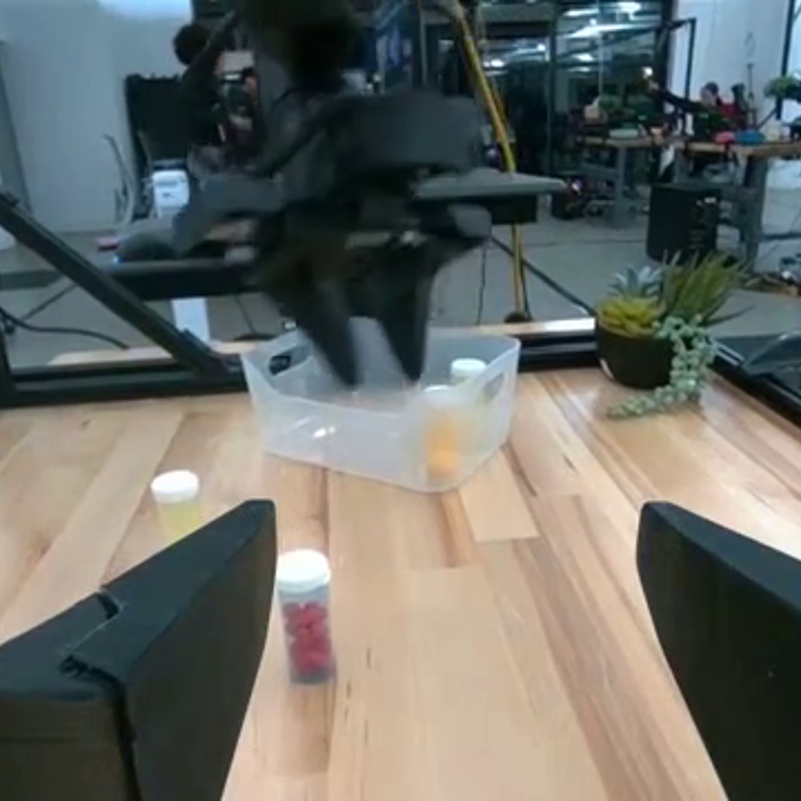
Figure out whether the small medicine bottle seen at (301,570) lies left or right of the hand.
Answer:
left
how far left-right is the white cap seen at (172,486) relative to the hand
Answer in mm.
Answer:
left 142 mm
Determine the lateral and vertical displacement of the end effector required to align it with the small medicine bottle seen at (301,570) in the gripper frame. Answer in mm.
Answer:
left 55 mm / down 135 mm
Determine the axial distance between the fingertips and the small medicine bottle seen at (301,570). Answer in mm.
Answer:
approx. 193 mm
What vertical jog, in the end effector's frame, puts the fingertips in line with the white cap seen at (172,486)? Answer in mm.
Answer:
down 135 mm
